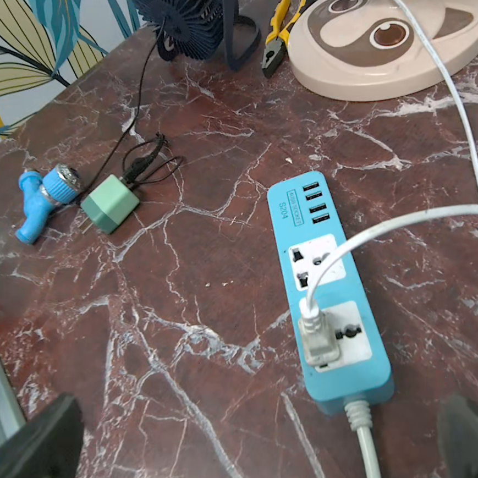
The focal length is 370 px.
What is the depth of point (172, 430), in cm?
25.2
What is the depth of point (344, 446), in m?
0.215
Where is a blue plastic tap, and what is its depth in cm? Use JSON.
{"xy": [54, 191], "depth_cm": 41.5}
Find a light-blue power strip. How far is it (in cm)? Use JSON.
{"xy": [358, 377], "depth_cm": 20.6}
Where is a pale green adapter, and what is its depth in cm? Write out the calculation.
Location: (109, 204)
Opposite edges: (94, 189), (124, 219)
Size in pixels = √((124 - 94)² + (219 - 189)²) = 42 px
Physical size ≈ 4.3 cm
Distance from the camera = focal length · physical size / size in pixels = 370 · 4.3 / 42 = 37.9 cm
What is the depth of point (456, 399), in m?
0.090
